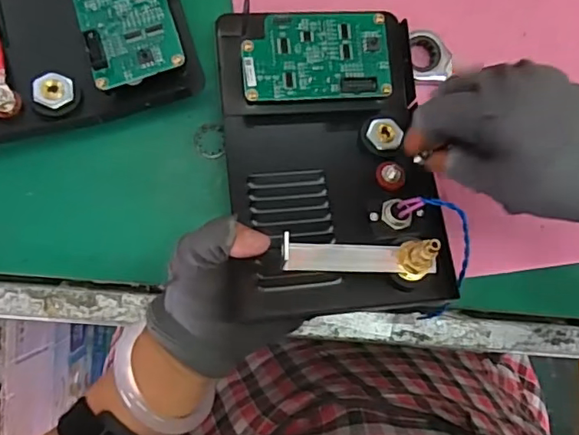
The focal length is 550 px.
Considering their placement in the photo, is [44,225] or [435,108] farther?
[44,225]

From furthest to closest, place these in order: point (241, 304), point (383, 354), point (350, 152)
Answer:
point (383, 354)
point (350, 152)
point (241, 304)

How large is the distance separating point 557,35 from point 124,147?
12.60 inches

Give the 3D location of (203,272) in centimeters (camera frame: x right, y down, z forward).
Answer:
(-4.7, 3.0, 29.9)

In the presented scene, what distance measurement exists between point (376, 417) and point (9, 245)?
0.259 metres

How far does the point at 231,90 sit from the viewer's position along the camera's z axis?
35.0 centimetres

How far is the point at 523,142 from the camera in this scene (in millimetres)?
255

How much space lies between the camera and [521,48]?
0.393 meters

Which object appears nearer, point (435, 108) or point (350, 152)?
point (435, 108)

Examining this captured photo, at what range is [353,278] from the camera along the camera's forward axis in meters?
0.324

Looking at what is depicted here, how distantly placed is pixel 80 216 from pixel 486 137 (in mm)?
260

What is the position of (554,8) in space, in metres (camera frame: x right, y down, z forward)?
(0.196, -0.154, 0.400)

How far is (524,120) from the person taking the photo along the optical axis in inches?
9.92

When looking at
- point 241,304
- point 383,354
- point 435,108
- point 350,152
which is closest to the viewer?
point 435,108

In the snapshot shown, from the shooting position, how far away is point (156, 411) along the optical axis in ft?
1.049

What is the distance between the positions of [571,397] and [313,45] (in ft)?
3.735

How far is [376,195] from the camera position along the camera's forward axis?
33.9 centimetres

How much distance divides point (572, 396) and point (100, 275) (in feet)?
3.747

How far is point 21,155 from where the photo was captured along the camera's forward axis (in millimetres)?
338

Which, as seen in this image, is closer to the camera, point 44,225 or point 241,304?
point 241,304

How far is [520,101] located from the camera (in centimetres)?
25.4

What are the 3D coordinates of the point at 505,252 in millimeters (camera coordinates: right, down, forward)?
(154, 25, 390)

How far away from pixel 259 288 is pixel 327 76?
0.460 feet
